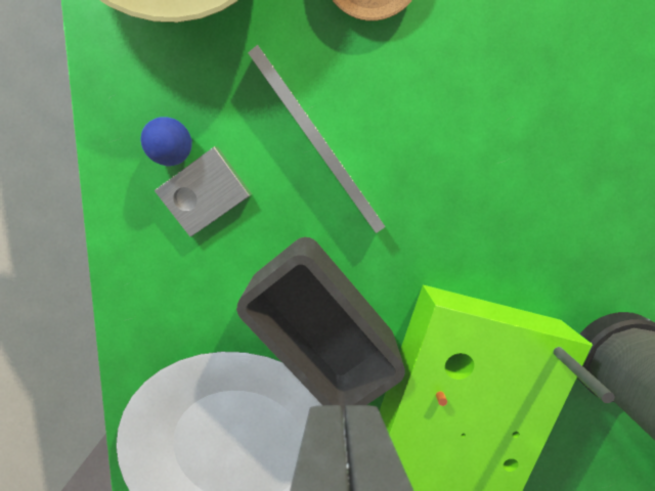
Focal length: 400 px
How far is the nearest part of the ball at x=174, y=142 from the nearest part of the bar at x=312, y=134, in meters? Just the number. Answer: 0.078
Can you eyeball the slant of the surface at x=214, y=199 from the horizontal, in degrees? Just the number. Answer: 0
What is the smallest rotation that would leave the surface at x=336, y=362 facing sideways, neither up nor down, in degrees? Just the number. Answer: 89
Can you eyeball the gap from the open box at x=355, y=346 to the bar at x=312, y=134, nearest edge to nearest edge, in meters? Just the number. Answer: 0.049
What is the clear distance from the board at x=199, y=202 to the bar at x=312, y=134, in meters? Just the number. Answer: 0.070
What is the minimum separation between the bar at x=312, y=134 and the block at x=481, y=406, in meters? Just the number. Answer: 0.074
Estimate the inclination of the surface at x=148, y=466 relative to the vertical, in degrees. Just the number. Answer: 74
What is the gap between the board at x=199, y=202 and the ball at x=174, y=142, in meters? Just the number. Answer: 0.005
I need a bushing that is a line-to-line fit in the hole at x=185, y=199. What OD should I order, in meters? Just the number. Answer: 0.021
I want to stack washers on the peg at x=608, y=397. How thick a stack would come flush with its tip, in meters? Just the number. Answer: 0.065
